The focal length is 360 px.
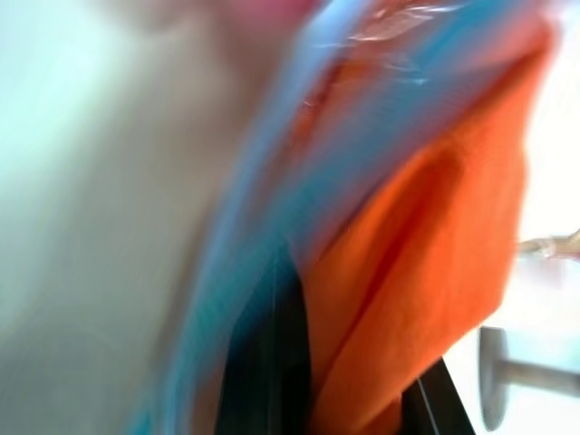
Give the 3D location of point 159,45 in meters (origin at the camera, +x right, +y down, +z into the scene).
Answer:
(-0.039, -0.053, 0.109)

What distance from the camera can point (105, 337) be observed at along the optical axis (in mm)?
93

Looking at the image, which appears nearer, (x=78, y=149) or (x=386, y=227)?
(x=386, y=227)

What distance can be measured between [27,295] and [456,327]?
0.092 meters

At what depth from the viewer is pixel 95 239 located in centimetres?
9.4

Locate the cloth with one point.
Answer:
[426, 236]

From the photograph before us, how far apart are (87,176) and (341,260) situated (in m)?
0.072

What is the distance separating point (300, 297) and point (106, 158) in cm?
7.0

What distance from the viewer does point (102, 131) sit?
0.099 metres

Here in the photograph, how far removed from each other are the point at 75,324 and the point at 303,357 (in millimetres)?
63

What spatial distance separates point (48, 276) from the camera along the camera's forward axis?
0.086 meters

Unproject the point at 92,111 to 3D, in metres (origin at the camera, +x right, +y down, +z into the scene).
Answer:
(-0.053, -0.029, 0.097)

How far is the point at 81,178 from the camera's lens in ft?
0.307

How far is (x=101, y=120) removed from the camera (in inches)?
3.90

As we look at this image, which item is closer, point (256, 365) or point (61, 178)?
point (256, 365)

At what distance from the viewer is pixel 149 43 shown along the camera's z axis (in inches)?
4.24

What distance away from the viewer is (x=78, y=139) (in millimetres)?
94
